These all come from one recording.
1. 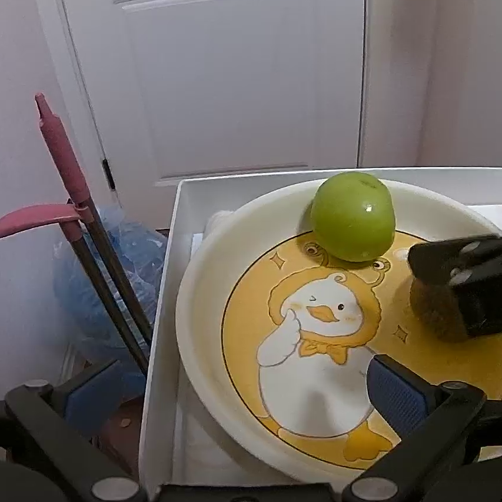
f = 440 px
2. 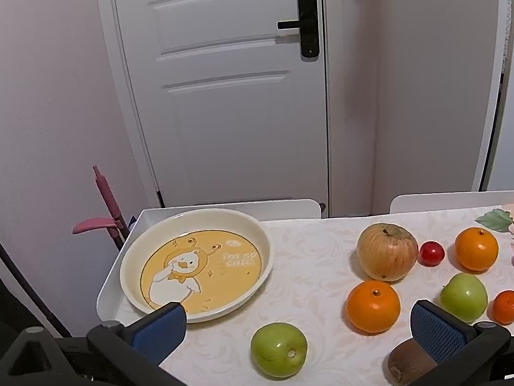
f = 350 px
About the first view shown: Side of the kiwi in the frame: right.
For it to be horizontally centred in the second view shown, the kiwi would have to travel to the left.
